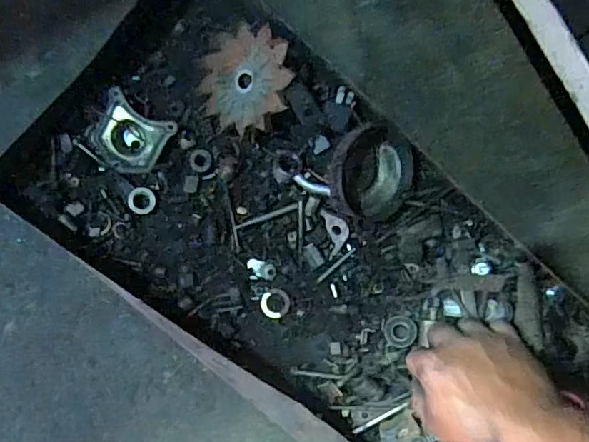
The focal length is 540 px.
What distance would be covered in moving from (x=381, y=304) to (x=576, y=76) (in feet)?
0.873

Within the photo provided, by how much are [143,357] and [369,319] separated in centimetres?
23.8

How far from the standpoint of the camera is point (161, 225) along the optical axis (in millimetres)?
550

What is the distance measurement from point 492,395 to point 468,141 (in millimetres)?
310

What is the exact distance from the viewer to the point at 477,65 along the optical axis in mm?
606

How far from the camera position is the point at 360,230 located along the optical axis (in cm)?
55.4

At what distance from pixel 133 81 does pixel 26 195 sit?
0.508 ft

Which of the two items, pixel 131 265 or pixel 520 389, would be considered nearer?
pixel 520 389

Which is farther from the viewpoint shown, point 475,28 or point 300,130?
point 475,28

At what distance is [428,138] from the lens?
60.9 centimetres

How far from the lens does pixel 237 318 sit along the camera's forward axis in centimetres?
54.8

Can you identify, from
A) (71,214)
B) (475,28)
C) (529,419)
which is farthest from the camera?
(475,28)

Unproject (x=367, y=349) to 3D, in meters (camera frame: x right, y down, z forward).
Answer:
(0.073, 0.132, 0.544)

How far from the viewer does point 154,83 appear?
1.841ft

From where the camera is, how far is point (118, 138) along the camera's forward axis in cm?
54.7

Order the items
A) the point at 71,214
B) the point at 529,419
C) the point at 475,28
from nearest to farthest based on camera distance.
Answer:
1. the point at 529,419
2. the point at 71,214
3. the point at 475,28

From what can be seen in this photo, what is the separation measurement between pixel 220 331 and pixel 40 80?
0.337 metres

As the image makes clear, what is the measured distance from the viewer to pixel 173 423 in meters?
0.543

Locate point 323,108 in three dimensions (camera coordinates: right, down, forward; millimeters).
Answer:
(27, -109, 550)

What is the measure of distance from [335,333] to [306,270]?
70 mm

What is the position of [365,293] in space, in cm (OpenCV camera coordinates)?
(7.2, 7.7, 55.6)

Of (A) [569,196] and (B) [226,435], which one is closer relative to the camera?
(B) [226,435]

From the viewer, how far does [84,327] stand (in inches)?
21.68
